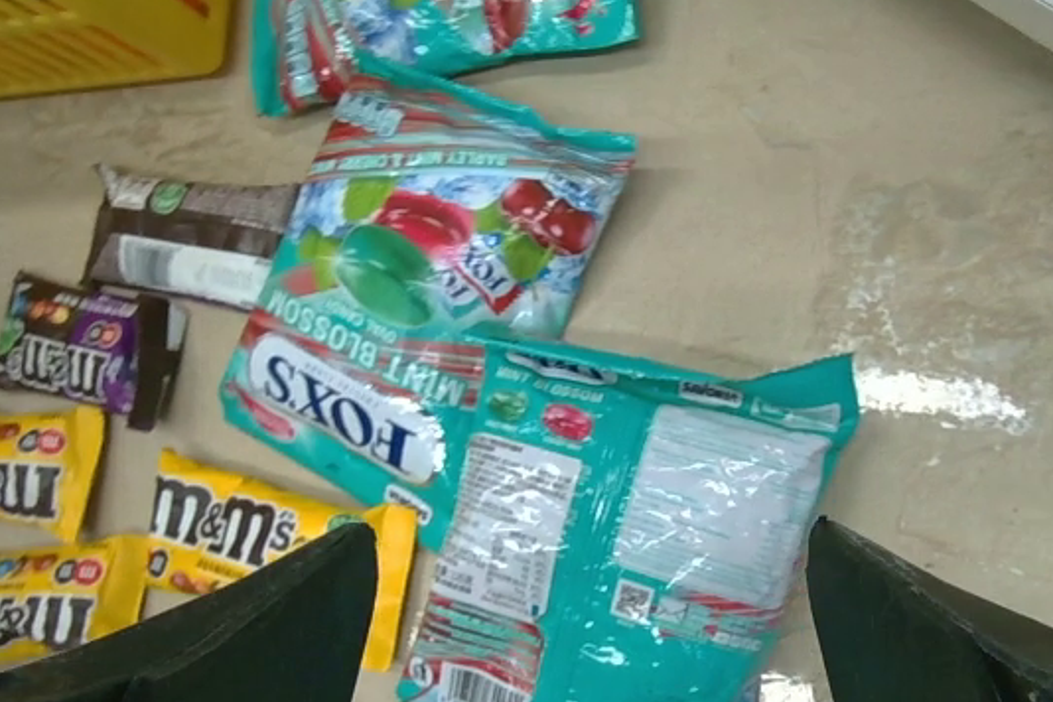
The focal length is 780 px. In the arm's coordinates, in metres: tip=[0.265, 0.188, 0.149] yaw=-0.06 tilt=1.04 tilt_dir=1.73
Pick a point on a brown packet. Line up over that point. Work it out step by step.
Brown packet: at (170, 237)
Spot straight below the gripper: (704, 543)
Offset right in the image ~ -0.238 m
Offset up in the image ~ 0.134 m
Image right, in the arm's axes = (cos(yaw), sin(yaw)) = (cos(-0.06), sin(-0.06)) = (0.998, -0.060)
Image up, in the arm's axes = (-sin(yaw), cos(yaw)) = (0.060, 0.998)
Move = offset right * image right + offset up * image up = -0.238 * (0.998, -0.060) + 0.134 * (0.060, 0.998) = (-0.229, 0.148) m
Target = tip + move = (0.265, 0.188) + (-0.229, 0.148) = (0.036, 0.336) m
Distance to move = sqrt((-0.229)**2 + 0.148**2) = 0.273 m
Lined up before moving (within 0.02 m)? 0.273 >= 0.02, so no
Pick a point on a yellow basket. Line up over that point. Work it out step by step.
Yellow basket: at (34, 26)
Spot straight below the gripper: (704, 543)
Offset right in the image ~ -0.259 m
Offset up in the image ~ 0.206 m
Image right, in the arm's axes = (cos(yaw), sin(yaw)) = (cos(-0.06), sin(-0.06)) = (0.998, -0.060)
Image up, in the arm's axes = (-sin(yaw), cos(yaw)) = (0.060, 0.998)
Move = offset right * image right + offset up * image up = -0.259 * (0.998, -0.060) + 0.206 * (0.060, 0.998) = (-0.246, 0.221) m
Target = tip + move = (0.265, 0.188) + (-0.246, 0.221) = (0.019, 0.409) m
Distance to move = sqrt((-0.246)**2 + 0.221**2) = 0.331 m
Lined up before moving (within 0.02 m)? 0.331 >= 0.02, so no
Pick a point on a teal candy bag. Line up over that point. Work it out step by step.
Teal candy bag: at (639, 499)
Spot straight below the gripper: (704, 543)
Offset right in the image ~ -0.021 m
Offset up in the image ~ 0.014 m
Image right, in the arm's axes = (cos(yaw), sin(yaw)) = (cos(-0.06), sin(-0.06)) = (0.998, -0.060)
Image up, in the arm's axes = (-sin(yaw), cos(yaw)) = (0.060, 0.998)
Move = offset right * image right + offset up * image up = -0.021 * (0.998, -0.060) + 0.014 * (0.060, 0.998) = (-0.020, 0.015) m
Target = tip + move = (0.265, 0.188) + (-0.020, 0.015) = (0.245, 0.203) m
Distance to move = sqrt((-0.020)**2 + 0.015**2) = 0.025 m
Lined up before moving (within 0.02 m)? 0.025 >= 0.02, so no
